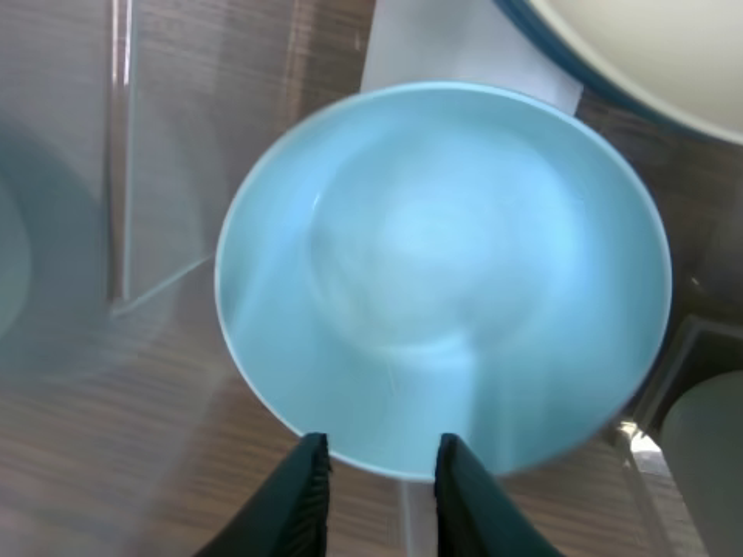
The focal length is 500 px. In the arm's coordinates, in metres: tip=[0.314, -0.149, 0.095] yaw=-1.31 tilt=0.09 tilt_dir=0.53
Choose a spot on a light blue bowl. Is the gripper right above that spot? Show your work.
Light blue bowl: at (445, 260)
Going straight down, the gripper lands at: (391, 275)
Offset right in the image ≈ 0.019 m
Offset up in the image ≈ 0.005 m
Image right, in the arm's axes = (cos(yaw), sin(yaw)) = (cos(-1.31), sin(-1.31)) = (0.258, -0.966)
Image up, in the arm's axes = (-sin(yaw), cos(yaw)) = (0.966, 0.258)
Move = offset right * image right + offset up * image up = 0.019 * (0.258, -0.966) + 0.005 * (0.966, 0.258) = (0.010, -0.017) m
New position = tip + move = (0.314, -0.149) + (0.010, -0.017) = (0.324, -0.166) m
Length of the move = sqrt(0.010^2 + (-0.017)^2) = 0.01972 m
Lined up (within 0.02 m)? 0.01972 < 0.02, so yes
